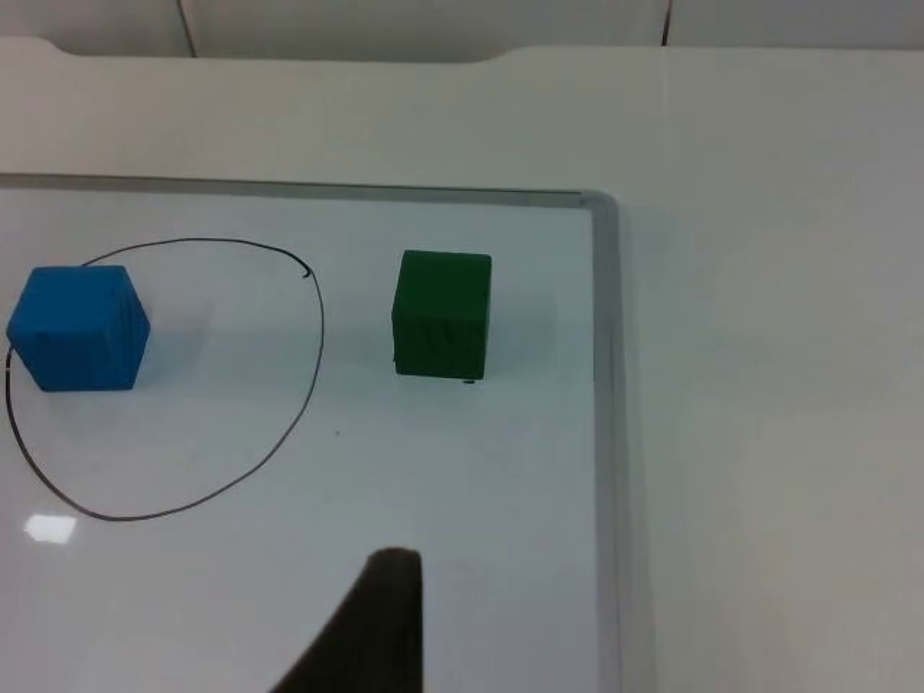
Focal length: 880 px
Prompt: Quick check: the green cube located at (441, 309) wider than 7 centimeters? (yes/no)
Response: no

